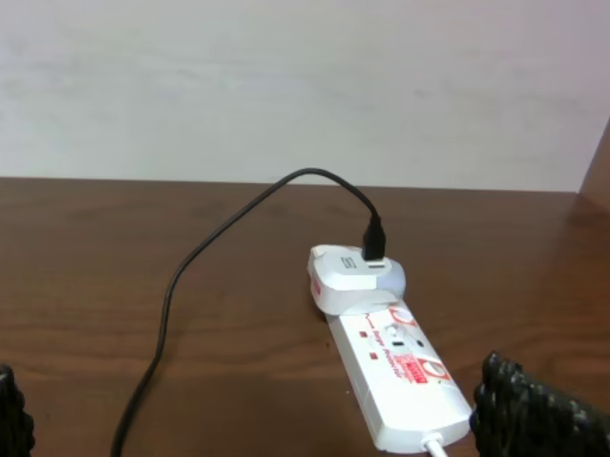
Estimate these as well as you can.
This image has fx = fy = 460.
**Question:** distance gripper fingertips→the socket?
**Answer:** 24.3cm

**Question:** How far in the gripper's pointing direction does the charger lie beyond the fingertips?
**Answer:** 23.3cm

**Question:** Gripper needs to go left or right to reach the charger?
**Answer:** right

